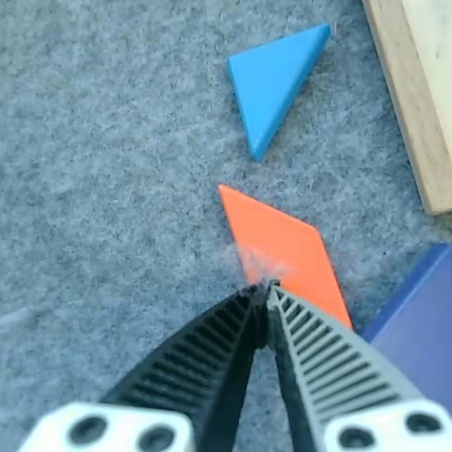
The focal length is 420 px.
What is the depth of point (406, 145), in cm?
12.9
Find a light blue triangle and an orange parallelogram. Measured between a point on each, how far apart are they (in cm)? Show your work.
Light blue triangle: pixel (268, 72), depth ≈ 13.4 cm
Orange parallelogram: pixel (279, 245), depth ≈ 12.8 cm
Difference across the image ≈ 5.4 cm
Depth difference = 13.4 − 12.8 = 0.6 cm
Distance = √(difference across the image² + depth difference²) = √(5.4² + 0.6²) = 5.4 cm
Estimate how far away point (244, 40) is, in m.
0.146
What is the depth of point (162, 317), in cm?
14.2
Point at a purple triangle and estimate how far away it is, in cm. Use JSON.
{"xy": [414, 330], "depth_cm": 11.6}
